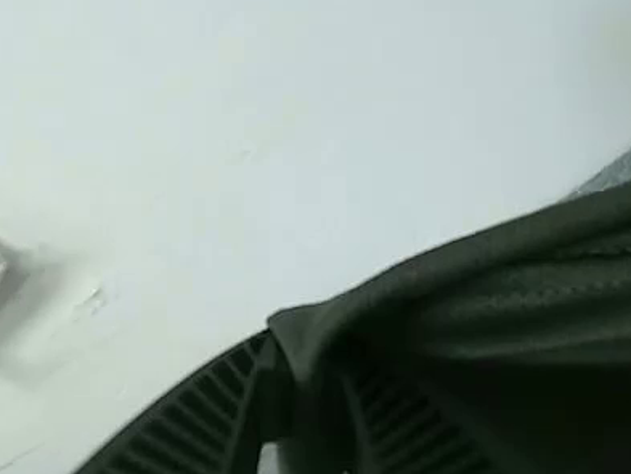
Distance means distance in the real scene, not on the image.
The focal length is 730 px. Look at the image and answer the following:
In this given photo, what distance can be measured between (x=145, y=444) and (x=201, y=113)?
24.3 cm

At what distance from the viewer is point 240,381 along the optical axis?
11.6cm

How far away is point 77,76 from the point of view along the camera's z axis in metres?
0.304

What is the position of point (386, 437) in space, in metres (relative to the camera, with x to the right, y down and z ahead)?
(0.010, 0.028, 0.103)

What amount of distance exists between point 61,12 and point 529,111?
22.2 cm

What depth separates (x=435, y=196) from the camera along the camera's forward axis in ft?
1.275

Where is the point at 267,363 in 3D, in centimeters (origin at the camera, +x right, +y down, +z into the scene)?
(-0.8, 2.1, 12.0)

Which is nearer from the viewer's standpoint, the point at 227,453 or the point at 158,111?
the point at 227,453

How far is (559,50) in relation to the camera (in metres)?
0.344

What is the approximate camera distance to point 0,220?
0.340 metres

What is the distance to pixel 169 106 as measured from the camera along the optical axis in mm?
322

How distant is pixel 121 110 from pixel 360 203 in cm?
13.0

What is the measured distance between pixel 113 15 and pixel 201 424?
228 mm

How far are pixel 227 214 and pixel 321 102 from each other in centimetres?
7.7

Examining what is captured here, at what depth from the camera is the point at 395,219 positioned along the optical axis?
15.46 inches

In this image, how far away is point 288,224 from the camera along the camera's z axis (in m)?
0.380

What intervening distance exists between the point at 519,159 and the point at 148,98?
0.193 meters

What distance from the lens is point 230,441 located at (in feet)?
0.337

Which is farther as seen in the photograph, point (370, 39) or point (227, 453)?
point (370, 39)

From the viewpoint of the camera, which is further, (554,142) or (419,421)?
(554,142)

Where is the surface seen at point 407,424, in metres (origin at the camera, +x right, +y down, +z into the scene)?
(0.013, 0.027, 0.104)
